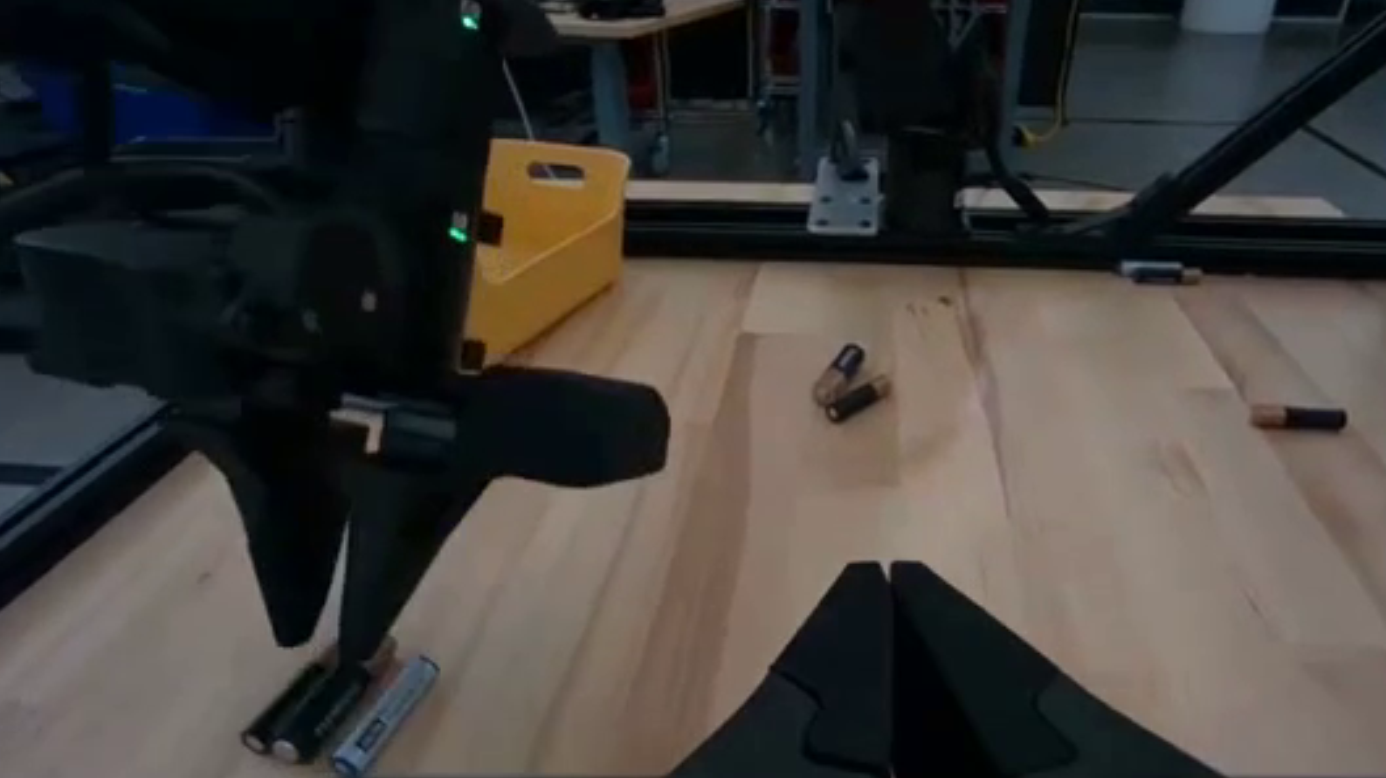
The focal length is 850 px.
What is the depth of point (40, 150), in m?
2.07
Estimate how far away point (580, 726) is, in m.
0.27
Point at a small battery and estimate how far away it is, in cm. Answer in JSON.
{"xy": [868, 394], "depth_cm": 43.7}
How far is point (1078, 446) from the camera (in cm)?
41.1
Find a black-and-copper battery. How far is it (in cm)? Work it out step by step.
Position in the image: (310, 724)
Opposite edges: (279, 758), (392, 638)
Apparent size = √((392 − 279)² + (758 − 638)²) = 165 px
True size ≈ 5.1 cm
Distance from the camera = focal length × true size / apparent size = 850 × 5.1 / 165 = 26.3 cm
